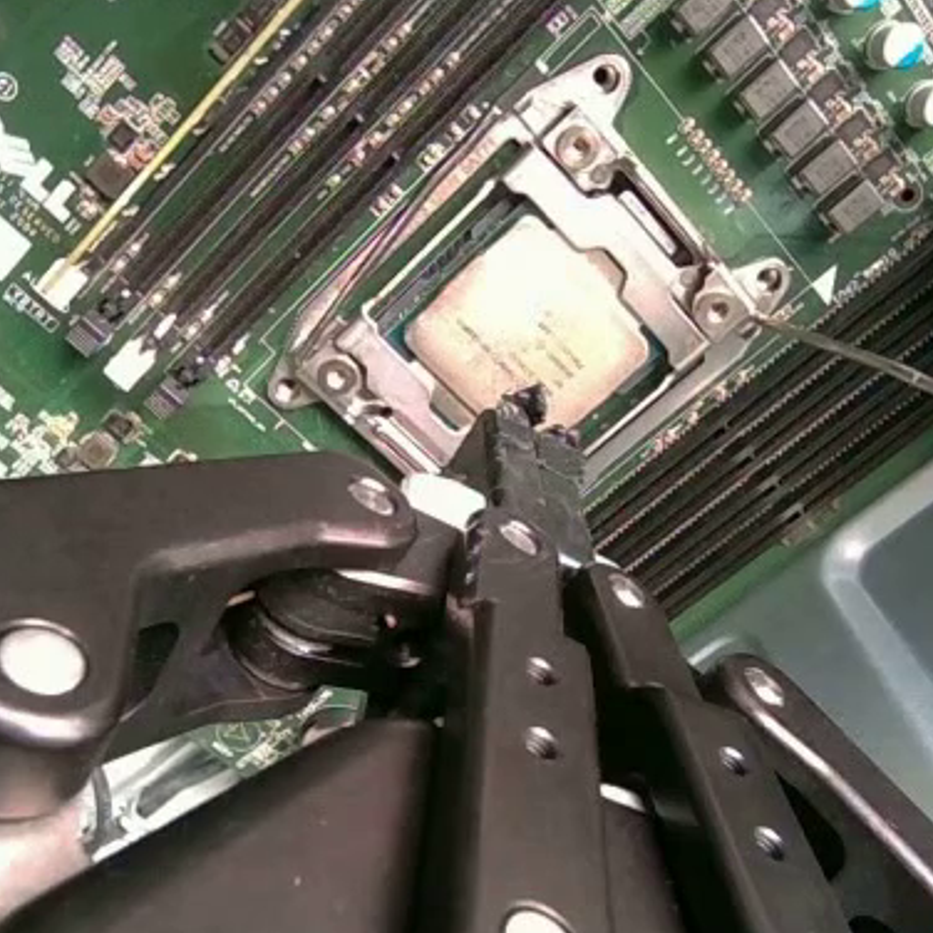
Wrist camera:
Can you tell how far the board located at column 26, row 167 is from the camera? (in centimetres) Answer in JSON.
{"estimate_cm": 20.1}

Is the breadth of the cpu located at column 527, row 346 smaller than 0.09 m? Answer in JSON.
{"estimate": true}

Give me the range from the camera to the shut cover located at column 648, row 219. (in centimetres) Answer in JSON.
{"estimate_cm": 20.3}

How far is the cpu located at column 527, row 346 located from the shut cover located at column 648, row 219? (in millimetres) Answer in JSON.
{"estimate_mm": 36}

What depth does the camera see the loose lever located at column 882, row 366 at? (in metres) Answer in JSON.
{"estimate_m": 0.223}

